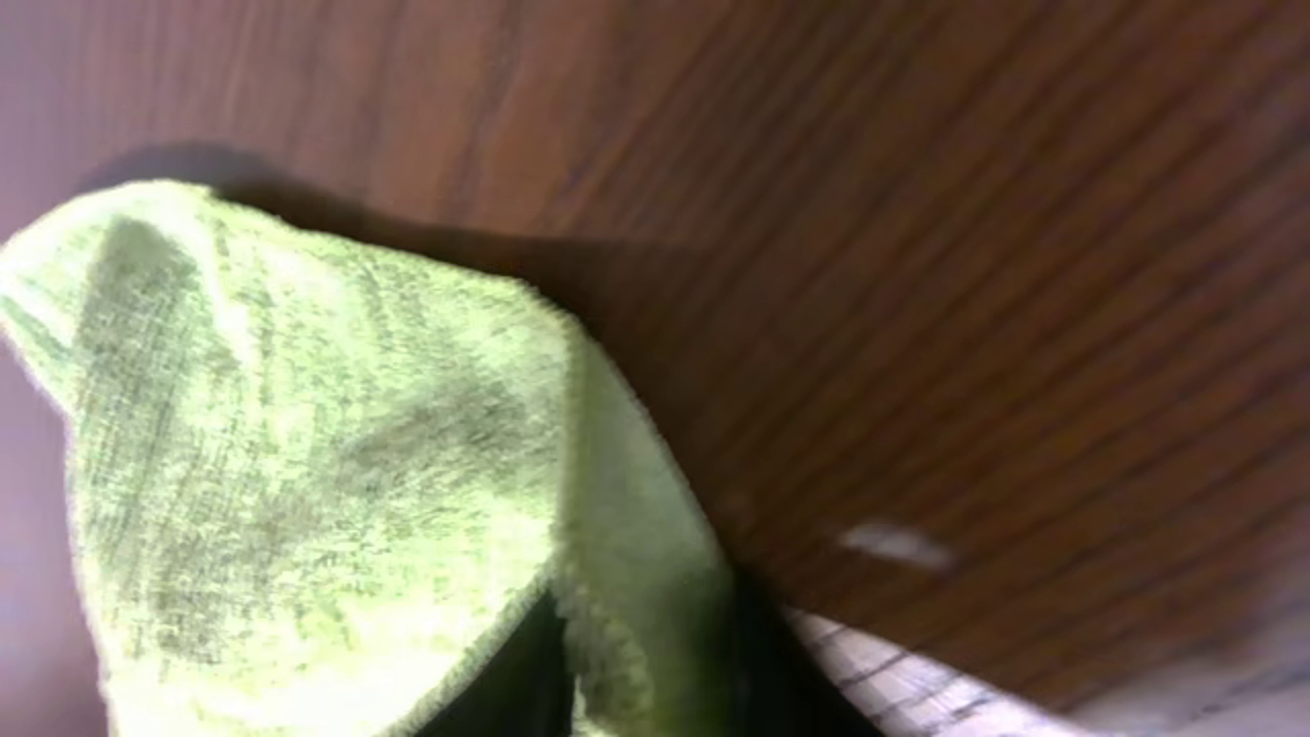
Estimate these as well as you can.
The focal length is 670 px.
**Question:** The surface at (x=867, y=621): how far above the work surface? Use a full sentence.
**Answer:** The surface at (x=867, y=621) is 0.0 cm above the work surface.

